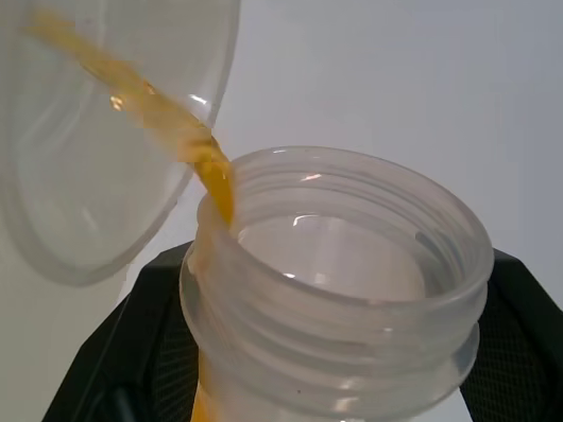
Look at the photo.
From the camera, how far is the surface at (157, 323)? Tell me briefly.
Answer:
Looks like 6.5 centimetres.
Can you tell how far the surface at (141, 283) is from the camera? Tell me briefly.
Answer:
Around 7.2 centimetres.
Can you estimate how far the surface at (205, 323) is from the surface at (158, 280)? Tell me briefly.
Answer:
About 1.2 centimetres, straight-line.
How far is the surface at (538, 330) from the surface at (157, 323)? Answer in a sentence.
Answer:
The distance is about 6.0 centimetres.
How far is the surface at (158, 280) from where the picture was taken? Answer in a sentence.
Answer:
It's roughly 7.3 centimetres from the lens.
